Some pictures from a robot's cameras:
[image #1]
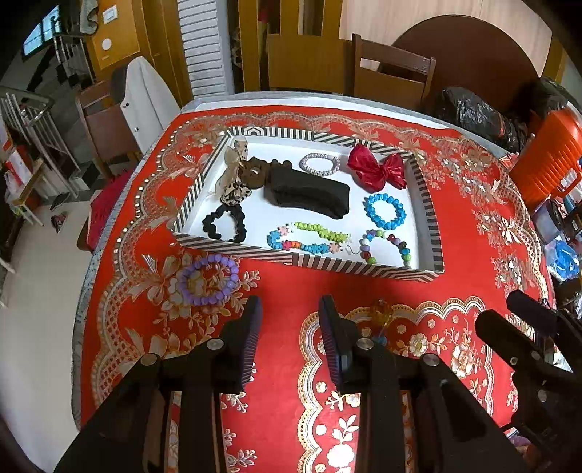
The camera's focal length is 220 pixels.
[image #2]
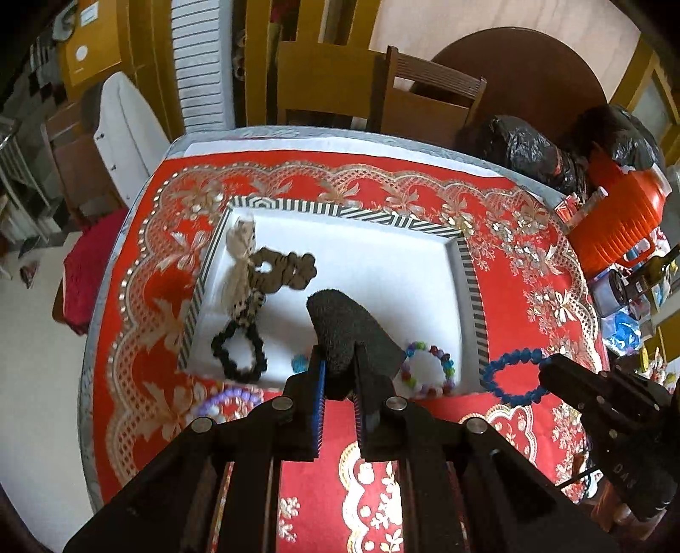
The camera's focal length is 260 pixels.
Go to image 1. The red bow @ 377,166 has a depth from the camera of thirty-two centimetres.
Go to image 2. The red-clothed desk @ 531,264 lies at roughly forty centimetres from the camera.
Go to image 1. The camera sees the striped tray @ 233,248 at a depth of twenty-four centimetres.
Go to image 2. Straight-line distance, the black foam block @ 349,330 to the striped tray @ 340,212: twenty-four centimetres.
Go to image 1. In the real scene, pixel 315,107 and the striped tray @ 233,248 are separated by forty-two centimetres, point to point.
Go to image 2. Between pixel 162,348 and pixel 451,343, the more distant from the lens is pixel 451,343.
